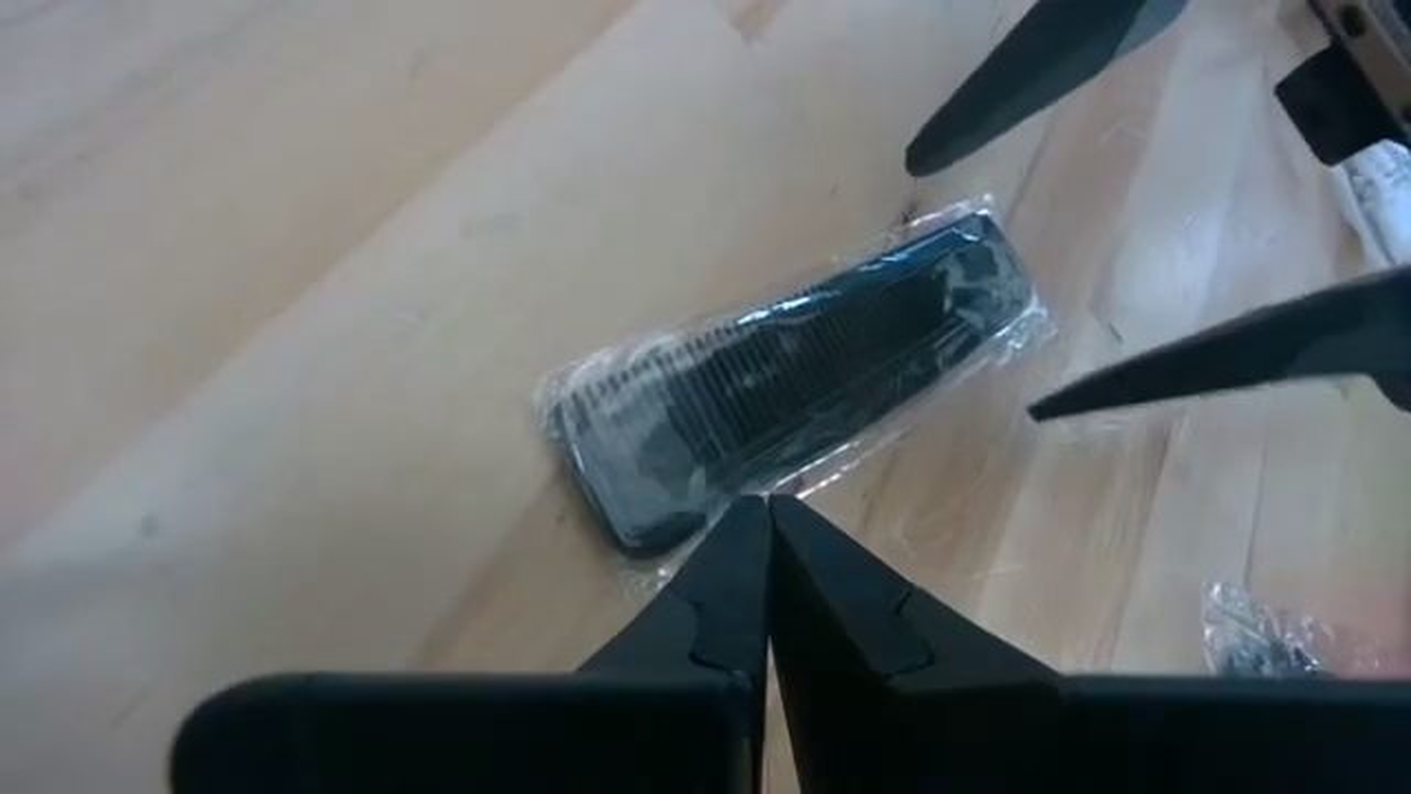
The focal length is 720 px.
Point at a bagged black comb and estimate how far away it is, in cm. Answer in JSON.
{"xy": [702, 411], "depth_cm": 12.4}
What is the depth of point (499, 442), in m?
0.106
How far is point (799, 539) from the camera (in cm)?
8.8
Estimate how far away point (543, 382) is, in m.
0.112
